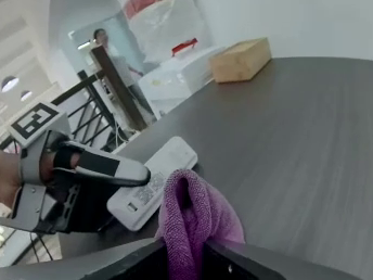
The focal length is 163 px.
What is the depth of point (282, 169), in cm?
17.6
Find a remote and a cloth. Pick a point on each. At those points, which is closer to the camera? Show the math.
Remote: pixel (153, 182), depth ≈ 18.3 cm
Cloth: pixel (190, 228), depth ≈ 9.7 cm
Compare the depths: 9.7 < 18.3
Answer: cloth
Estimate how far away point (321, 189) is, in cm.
13.7
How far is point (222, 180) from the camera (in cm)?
20.0
